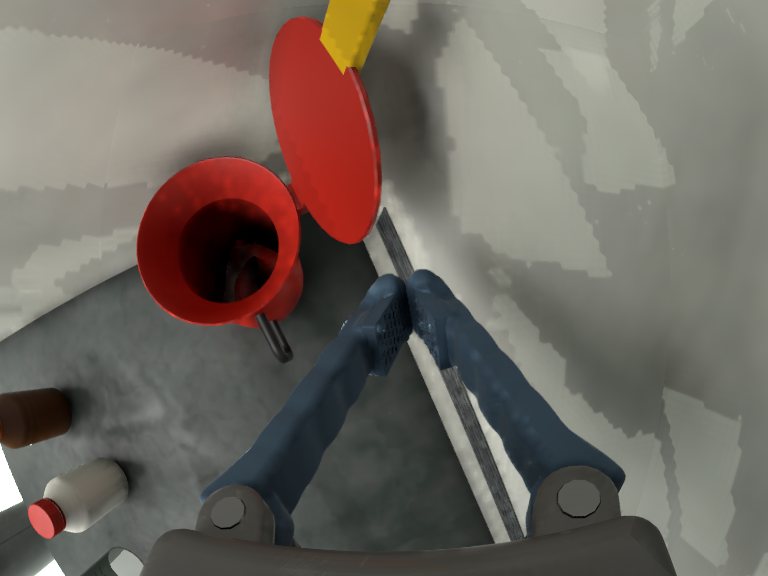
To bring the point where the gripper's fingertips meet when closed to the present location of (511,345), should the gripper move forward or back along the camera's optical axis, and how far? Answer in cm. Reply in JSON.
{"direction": "forward", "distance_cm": 3.2}

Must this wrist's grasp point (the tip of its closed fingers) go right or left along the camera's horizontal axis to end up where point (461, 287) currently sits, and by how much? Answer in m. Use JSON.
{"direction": "right", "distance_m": 0.041}

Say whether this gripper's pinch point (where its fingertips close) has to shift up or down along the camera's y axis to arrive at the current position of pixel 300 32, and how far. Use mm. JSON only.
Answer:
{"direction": "up", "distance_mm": 136}

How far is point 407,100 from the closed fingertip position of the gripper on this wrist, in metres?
0.126

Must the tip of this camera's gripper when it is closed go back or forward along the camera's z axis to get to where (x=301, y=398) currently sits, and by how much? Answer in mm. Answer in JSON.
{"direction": "back", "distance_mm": 69}

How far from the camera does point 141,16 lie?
0.410 feet

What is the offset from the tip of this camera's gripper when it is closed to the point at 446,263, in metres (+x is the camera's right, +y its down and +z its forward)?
(0.032, -0.023, 0.078)

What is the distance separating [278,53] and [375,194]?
119 millimetres

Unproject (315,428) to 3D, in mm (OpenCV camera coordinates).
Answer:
(-21, 43, 105)

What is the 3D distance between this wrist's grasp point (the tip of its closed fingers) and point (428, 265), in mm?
118

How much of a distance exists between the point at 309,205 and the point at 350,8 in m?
0.152

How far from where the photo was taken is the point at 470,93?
14.7 cm

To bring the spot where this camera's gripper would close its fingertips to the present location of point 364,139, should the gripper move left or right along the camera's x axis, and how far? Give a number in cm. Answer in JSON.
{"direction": "left", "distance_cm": 2.1}

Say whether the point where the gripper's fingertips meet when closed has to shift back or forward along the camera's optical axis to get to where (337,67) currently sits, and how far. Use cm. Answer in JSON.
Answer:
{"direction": "back", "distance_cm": 3.8}

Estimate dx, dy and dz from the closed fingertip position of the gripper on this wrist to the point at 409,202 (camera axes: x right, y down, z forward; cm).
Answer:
(0.7, -7.1, 9.7)

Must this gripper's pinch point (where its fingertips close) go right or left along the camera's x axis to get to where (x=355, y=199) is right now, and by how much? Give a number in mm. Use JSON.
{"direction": "left", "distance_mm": 27}

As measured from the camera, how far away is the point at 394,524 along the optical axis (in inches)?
16.73

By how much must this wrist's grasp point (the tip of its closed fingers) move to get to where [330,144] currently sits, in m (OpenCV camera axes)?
(-0.040, -0.081, 0.002)

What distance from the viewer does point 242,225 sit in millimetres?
398

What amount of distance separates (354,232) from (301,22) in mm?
118
